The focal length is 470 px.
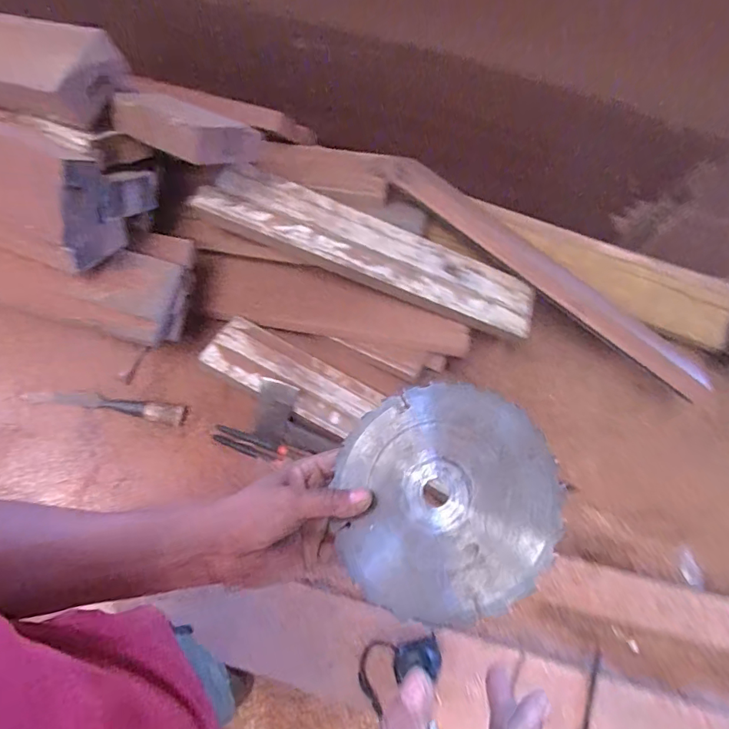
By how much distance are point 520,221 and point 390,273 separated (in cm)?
44.1

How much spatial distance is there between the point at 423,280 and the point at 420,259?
3.9 centimetres

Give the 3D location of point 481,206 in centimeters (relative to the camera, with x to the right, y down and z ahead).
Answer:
(27.3, -36.9, 110.3)

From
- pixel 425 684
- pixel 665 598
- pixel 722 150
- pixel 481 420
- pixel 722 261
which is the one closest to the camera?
pixel 425 684

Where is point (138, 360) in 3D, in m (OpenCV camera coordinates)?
(-0.409, -0.007, 0.851)

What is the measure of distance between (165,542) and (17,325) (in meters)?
0.642

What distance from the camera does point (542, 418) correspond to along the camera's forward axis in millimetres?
1085

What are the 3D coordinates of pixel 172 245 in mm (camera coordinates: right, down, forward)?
(-339, -211, 834)

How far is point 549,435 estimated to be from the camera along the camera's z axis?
1.080m

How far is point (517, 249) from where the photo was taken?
1100mm

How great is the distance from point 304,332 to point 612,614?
0.744 metres

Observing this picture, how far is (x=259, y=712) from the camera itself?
1262 millimetres

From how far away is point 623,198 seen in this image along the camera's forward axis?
4.328 feet

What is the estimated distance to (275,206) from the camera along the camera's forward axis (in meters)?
0.831

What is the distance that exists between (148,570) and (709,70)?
4.744 ft

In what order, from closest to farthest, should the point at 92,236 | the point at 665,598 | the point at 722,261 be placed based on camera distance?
the point at 92,236 → the point at 665,598 → the point at 722,261

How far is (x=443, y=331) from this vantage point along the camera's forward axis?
0.903 m

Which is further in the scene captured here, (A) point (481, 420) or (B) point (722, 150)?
(B) point (722, 150)

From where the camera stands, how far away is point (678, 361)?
3.552ft

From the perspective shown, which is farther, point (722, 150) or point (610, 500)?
point (722, 150)

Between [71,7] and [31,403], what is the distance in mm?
590

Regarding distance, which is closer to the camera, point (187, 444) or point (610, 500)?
point (187, 444)

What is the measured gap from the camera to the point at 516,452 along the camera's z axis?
33.3 centimetres
